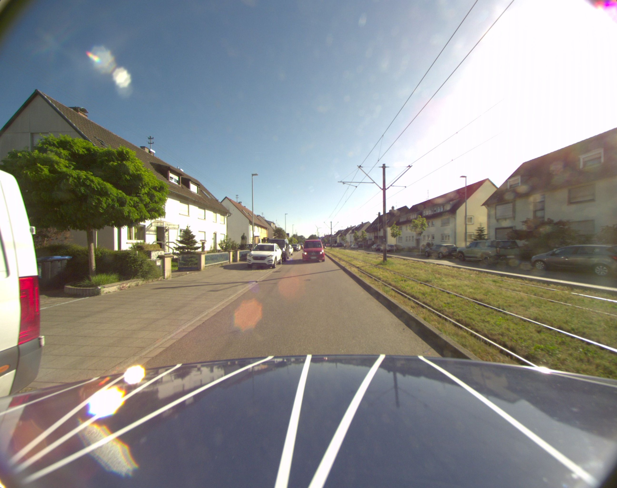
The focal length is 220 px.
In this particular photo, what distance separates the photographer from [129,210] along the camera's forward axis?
6.64 meters

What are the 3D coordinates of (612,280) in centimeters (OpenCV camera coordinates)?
(1299, 146, 930)

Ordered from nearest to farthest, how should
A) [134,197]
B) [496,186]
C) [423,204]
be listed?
[134,197], [496,186], [423,204]

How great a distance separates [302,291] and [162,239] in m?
15.6

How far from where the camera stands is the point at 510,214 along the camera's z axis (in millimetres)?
24691

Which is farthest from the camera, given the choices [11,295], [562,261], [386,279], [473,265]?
[473,265]

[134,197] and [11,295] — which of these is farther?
[134,197]

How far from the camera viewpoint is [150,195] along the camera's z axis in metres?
7.39

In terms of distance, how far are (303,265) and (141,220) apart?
11306 millimetres

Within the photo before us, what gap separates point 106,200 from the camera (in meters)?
5.93

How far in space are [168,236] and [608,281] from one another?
26.5 m

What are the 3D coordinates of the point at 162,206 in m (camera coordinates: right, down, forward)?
(-5.86, -1.57, 8.63)

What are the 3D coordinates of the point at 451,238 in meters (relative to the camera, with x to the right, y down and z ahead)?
(23.31, -1.32, 35.70)

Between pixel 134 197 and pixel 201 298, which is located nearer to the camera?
pixel 201 298

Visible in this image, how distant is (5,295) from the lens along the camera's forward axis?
5.85ft

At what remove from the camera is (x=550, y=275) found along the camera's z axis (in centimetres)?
1096

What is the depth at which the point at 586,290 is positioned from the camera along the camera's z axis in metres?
6.62

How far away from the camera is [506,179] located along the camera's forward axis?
85.7 feet

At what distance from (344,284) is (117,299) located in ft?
24.0

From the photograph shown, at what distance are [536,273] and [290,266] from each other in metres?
14.5

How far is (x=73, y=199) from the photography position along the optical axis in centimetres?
548

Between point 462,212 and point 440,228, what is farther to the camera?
point 440,228

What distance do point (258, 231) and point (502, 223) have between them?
137 feet
